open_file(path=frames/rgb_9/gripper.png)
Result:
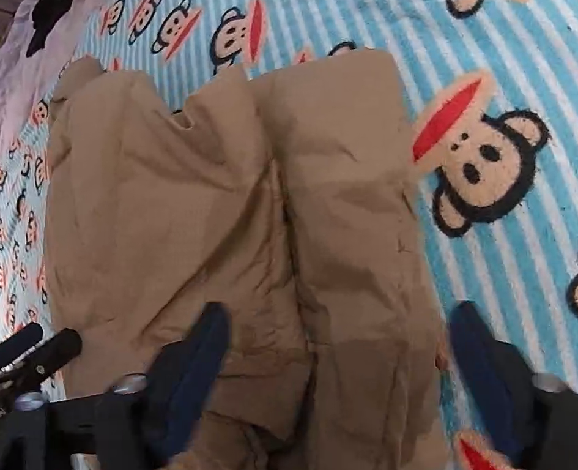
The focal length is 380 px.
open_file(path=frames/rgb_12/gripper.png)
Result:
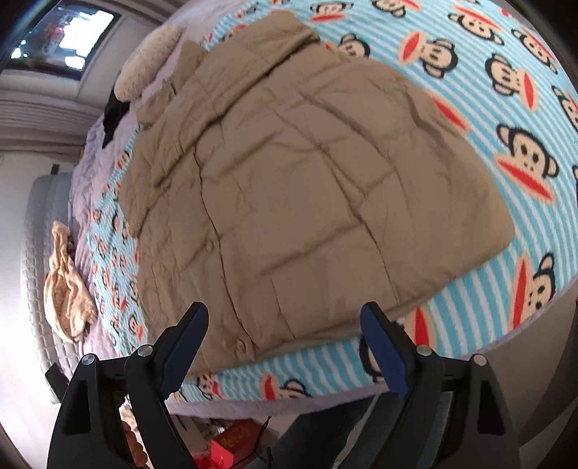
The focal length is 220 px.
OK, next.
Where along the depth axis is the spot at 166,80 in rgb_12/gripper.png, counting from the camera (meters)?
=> 0.315
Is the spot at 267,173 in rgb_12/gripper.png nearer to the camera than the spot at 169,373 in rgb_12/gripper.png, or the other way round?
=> spot at 169,373 in rgb_12/gripper.png
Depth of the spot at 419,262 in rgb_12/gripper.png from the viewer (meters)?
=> 0.140
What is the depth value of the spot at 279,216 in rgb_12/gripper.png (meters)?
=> 0.205
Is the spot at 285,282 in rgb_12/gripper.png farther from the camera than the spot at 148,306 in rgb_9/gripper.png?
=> Yes
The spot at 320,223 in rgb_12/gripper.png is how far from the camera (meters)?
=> 0.184
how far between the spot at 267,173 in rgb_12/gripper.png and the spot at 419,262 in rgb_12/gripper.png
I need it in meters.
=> 0.161
